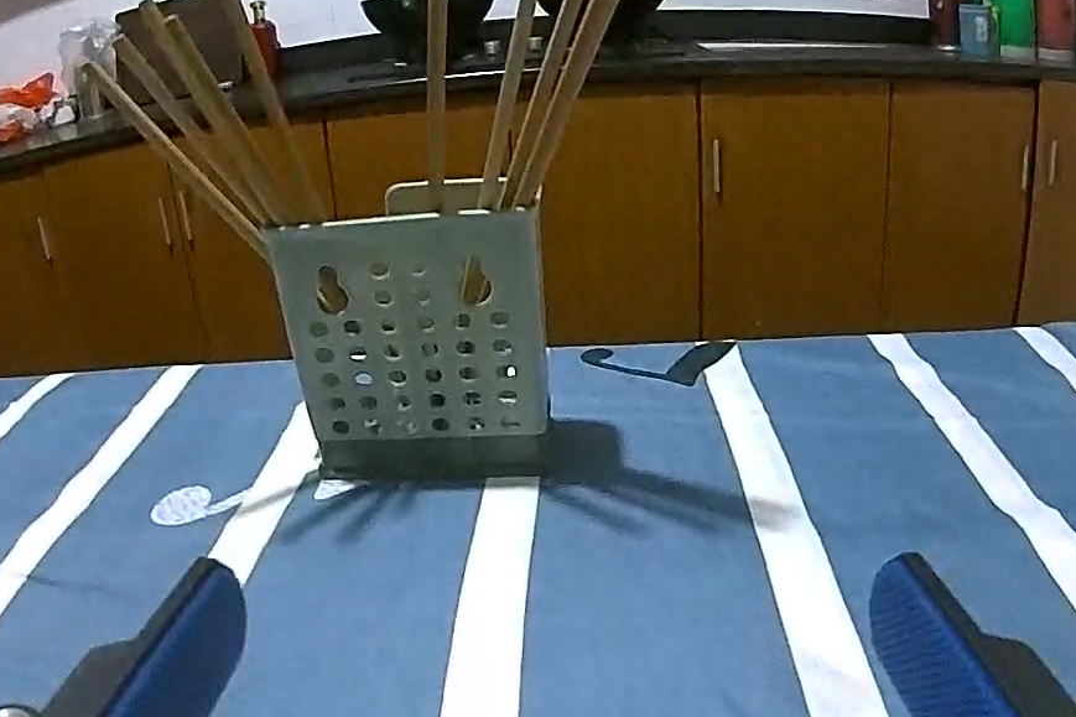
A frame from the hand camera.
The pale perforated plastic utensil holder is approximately 13.1 cm in width.
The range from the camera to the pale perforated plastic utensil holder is 38.3 cm.
